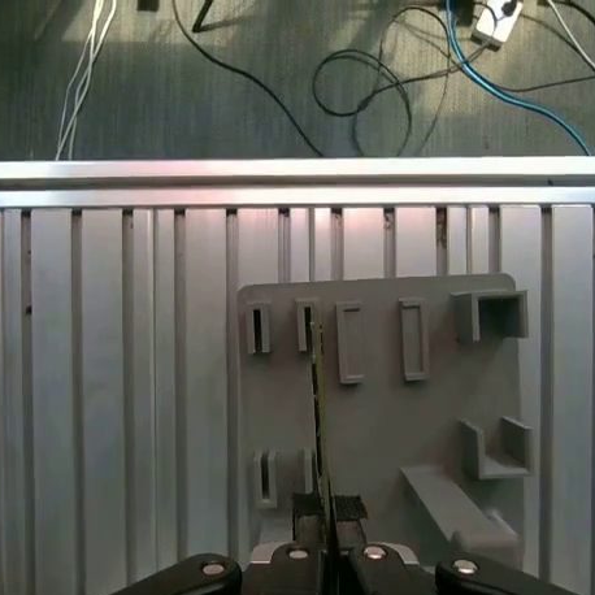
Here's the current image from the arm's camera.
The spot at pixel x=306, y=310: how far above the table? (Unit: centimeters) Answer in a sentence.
Its height is 2.3cm.
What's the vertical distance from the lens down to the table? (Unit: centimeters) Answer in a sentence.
The camera is at 39.1cm.
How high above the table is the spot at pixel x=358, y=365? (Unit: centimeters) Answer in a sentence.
Its height is 1.6cm.
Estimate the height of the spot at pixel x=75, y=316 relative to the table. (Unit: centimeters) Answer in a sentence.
It's 0.0cm up.
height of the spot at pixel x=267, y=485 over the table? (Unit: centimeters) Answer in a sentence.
Its height is 2.0cm.
